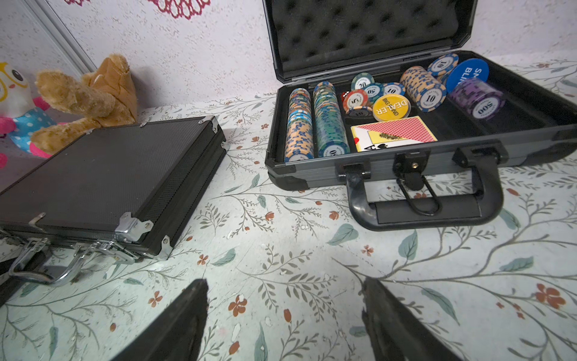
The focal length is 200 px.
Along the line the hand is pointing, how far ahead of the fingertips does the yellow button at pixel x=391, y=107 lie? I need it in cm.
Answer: 25 centimeters.
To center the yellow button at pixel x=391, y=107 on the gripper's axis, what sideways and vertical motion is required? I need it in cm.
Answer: 15 centimeters right, 4 centimeters up.
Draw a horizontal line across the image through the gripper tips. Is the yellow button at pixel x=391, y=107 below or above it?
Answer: Above.
